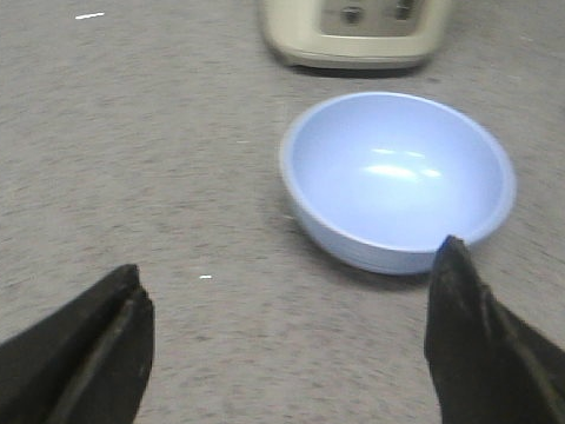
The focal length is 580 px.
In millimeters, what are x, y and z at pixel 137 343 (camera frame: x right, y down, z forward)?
(-25, 23, 104)

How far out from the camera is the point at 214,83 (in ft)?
1.536

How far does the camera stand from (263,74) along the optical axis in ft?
1.571

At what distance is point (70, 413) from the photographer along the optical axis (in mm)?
81

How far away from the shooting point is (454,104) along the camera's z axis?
0.467 meters

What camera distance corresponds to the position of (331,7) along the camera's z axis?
1.401 ft

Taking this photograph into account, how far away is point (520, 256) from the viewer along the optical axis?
36.5cm

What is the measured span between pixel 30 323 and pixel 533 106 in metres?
0.402

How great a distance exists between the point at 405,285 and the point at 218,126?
0.184 metres

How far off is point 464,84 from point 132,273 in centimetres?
44.0

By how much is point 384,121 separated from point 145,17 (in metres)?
0.270

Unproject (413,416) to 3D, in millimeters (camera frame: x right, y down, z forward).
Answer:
(66, 102, 293)

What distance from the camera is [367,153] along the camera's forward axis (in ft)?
1.280

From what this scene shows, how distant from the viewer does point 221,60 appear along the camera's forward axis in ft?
1.608

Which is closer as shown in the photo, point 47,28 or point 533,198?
point 533,198

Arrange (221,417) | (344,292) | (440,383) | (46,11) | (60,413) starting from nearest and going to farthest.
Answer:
(60,413) < (440,383) < (221,417) < (344,292) < (46,11)

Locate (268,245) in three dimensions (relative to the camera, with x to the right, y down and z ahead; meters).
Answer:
(-0.008, 0.021, 0.360)

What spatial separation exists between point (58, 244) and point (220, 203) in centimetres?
10.0

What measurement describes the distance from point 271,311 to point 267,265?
32mm

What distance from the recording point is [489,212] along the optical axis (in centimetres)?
32.8

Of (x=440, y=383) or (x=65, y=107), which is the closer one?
(x=440, y=383)

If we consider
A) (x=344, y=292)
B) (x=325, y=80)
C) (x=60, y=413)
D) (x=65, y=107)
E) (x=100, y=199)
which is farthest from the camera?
(x=325, y=80)

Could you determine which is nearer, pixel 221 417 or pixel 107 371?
pixel 107 371
